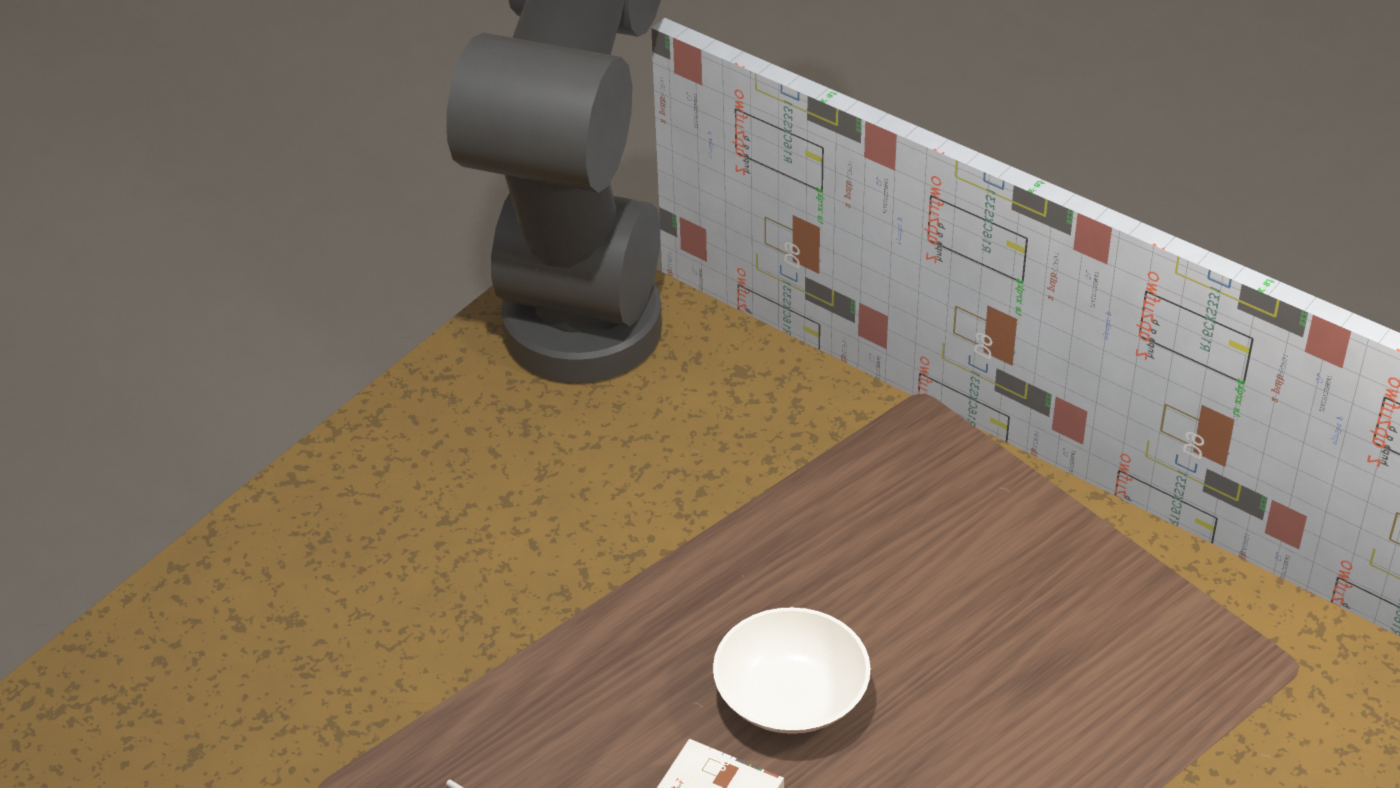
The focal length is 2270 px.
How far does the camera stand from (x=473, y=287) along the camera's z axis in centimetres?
326.3

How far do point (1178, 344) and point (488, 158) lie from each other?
601 mm

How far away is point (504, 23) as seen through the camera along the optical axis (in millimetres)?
3737

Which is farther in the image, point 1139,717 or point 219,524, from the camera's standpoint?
point 219,524

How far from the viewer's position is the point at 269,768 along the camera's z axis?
1657 millimetres

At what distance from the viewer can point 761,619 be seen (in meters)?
1.710

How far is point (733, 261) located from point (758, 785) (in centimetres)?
73.7

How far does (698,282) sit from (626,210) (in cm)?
39.3

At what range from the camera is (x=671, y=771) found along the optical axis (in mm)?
1610

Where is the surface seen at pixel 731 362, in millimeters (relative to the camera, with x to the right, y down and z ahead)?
(27, -27, 1957)

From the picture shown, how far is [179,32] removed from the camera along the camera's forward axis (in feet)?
12.270

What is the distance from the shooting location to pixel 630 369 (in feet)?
6.390

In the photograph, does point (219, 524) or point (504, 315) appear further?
point (504, 315)

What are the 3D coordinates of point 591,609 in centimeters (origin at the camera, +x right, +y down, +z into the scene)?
(-8.4, 16.7, 175.9)

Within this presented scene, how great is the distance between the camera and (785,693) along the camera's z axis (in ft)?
5.545

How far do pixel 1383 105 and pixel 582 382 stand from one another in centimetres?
201.5

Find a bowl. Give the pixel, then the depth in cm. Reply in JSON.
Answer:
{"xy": [791, 669], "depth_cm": 170.6}

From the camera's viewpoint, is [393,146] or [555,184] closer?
[555,184]
